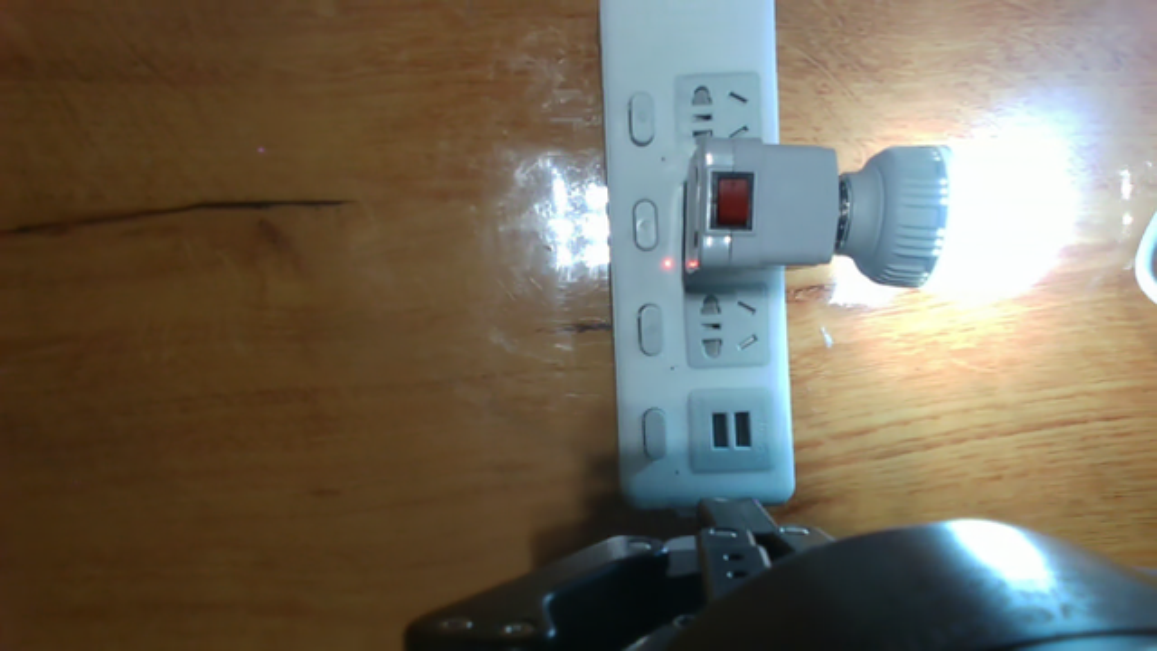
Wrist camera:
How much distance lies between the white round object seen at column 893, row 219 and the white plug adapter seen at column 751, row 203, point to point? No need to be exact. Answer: It comes to 5 cm.
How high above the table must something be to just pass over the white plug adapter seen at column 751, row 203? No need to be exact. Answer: Its top is 9 cm up.
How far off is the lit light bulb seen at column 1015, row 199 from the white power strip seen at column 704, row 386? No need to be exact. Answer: 16 cm
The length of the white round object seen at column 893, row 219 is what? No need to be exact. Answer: close to 5 cm
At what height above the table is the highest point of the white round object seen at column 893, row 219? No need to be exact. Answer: It reaches 9 cm.
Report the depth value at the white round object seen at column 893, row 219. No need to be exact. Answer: Around 27 cm.
